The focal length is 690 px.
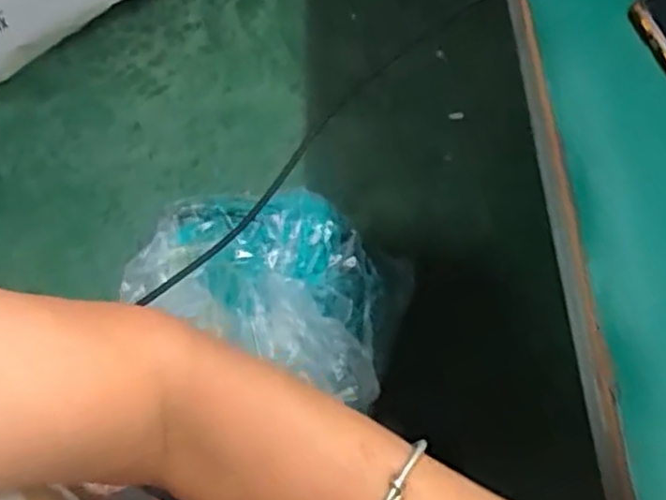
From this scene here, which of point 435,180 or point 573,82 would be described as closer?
point 573,82

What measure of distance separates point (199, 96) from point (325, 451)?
1.18 m

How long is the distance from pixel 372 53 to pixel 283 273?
0.68 m

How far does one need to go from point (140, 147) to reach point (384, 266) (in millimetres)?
546

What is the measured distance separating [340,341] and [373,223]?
38.2 centimetres

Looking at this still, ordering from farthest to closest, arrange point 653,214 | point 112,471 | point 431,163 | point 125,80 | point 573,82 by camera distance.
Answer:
point 125,80 → point 431,163 → point 573,82 → point 653,214 → point 112,471

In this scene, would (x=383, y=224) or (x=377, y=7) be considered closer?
(x=383, y=224)

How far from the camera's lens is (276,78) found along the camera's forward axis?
1.40m

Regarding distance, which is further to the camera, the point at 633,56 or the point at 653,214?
the point at 633,56

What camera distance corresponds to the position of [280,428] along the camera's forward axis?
0.30 m

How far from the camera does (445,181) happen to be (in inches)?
49.86

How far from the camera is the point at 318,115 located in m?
1.34

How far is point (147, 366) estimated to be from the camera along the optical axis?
0.955 ft

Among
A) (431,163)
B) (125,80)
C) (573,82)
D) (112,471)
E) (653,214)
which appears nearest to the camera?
(112,471)

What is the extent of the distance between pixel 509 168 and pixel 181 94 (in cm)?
67.2

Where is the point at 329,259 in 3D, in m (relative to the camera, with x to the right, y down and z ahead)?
(-0.009, 0.012, 1.030)

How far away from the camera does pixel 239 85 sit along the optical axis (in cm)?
147.8

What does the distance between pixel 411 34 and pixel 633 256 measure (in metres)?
1.18

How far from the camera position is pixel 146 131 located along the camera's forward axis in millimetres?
1380

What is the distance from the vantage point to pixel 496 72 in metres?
1.34

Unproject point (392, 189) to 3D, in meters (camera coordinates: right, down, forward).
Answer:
(0.104, -0.113, 1.269)

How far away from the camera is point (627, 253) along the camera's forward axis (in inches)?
15.71

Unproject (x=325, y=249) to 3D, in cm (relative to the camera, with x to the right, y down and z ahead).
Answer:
(-1.4, -0.3, 103.6)
